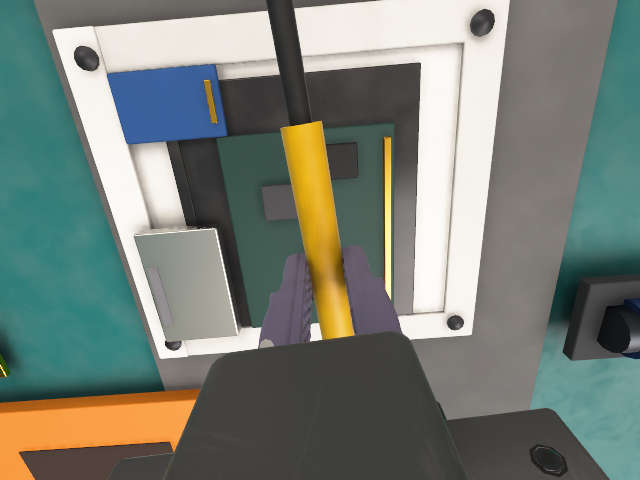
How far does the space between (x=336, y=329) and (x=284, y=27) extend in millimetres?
135

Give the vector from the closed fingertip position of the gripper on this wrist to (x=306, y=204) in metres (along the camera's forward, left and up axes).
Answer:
(-0.028, 0.009, 0.028)

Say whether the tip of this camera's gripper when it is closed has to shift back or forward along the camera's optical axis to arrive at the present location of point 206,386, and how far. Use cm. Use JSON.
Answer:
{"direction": "back", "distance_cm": 12.4}

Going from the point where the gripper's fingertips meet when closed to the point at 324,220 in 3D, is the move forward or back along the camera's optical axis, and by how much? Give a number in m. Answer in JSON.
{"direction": "back", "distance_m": 0.026}

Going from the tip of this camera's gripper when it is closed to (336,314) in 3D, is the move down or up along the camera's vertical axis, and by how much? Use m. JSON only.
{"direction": "down", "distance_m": 0.025}

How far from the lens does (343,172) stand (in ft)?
0.833

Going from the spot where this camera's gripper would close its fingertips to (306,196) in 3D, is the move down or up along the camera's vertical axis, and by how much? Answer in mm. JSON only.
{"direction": "up", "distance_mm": 32}

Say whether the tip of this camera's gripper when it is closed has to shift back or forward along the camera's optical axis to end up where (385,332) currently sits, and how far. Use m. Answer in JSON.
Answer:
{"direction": "back", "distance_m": 0.120}

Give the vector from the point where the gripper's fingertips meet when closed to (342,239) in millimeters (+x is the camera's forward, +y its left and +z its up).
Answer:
(111, -16, 13)

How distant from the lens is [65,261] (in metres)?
0.317

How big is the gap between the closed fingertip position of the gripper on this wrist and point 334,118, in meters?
0.133

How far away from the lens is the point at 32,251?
0.313 metres

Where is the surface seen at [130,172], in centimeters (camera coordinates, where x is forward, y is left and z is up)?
(25.7, 15.3, 5.5)

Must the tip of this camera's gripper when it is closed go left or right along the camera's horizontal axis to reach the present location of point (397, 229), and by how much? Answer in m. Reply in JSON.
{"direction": "right", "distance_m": 0.065}

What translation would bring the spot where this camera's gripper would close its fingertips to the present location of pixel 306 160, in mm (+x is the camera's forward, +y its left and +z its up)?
(-36, 9, 46)

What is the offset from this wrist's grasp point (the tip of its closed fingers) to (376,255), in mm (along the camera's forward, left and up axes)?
(117, -47, -1)

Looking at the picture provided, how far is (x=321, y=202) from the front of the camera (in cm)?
13.9

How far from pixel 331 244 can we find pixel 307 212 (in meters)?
0.019

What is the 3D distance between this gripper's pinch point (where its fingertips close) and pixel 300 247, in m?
0.115
